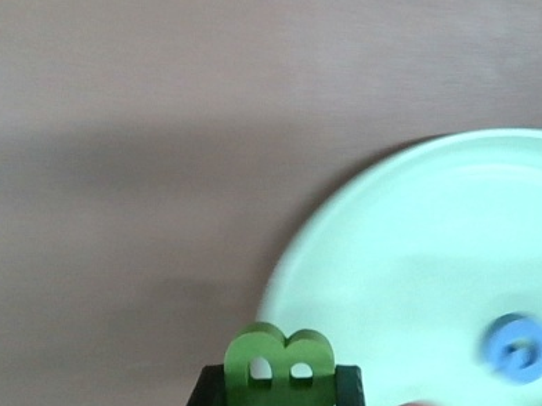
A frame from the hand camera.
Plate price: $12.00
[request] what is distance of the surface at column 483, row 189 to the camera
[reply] About 224 millimetres from the camera.
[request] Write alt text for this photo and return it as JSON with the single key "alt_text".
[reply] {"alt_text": "A green letter B held in a dark gripper beside a mint green plate with a blue object on it"}
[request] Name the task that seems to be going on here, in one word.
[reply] Placing
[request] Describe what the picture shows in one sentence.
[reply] A dark gripper holds a green letter B near the edge of a pale mint plate on a brownish-grey surface, with a blurry blue object resting on the plate.
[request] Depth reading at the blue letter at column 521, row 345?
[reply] It's 232 millimetres away.
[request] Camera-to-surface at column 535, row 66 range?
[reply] That's 219 millimetres.
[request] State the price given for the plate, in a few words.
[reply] $12.00
